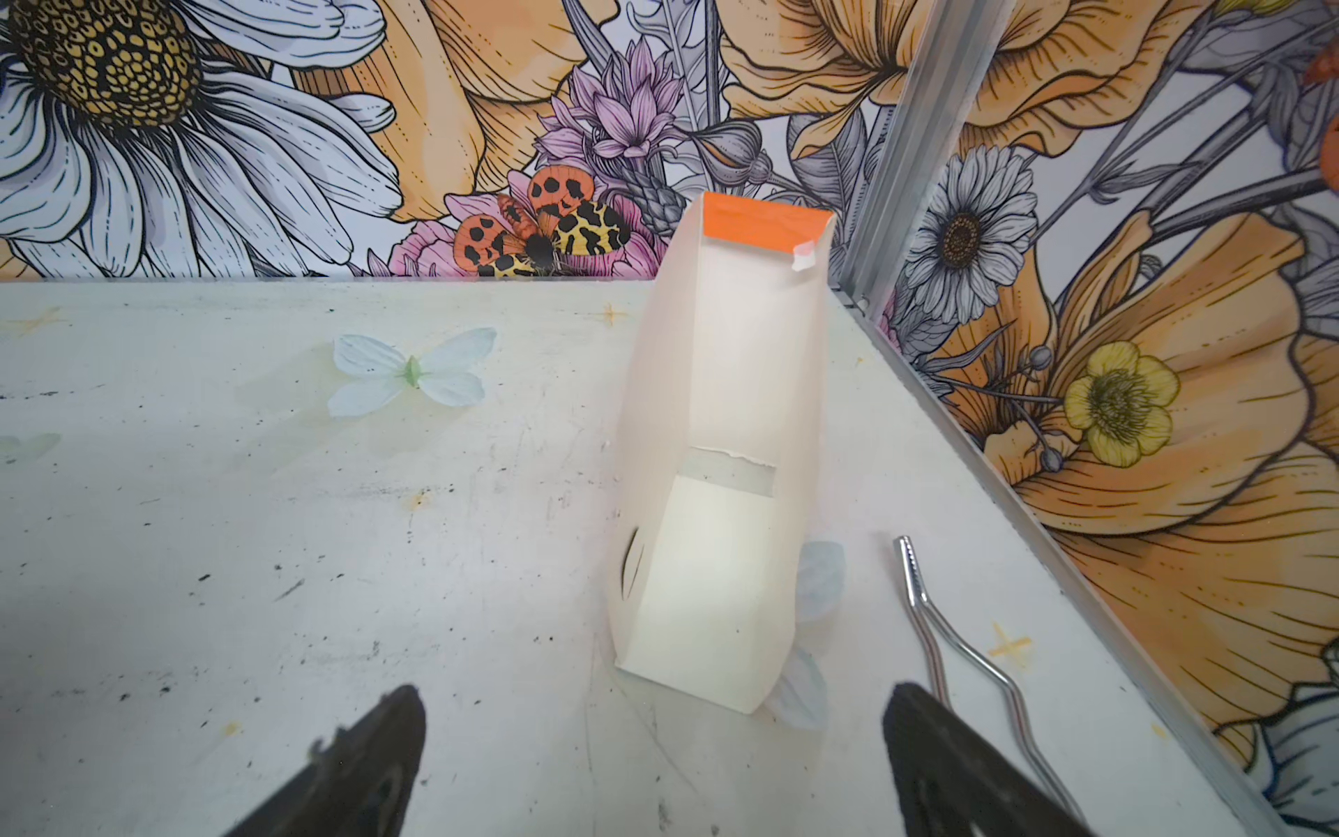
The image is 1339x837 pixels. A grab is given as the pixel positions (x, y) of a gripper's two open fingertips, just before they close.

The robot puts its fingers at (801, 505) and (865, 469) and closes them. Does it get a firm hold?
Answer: No

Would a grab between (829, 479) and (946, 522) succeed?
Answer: No

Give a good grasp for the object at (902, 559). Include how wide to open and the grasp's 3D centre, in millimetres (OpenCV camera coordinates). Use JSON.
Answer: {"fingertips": [[870, 585], [935, 556]], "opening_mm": 41, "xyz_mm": [117, 57, 223]}

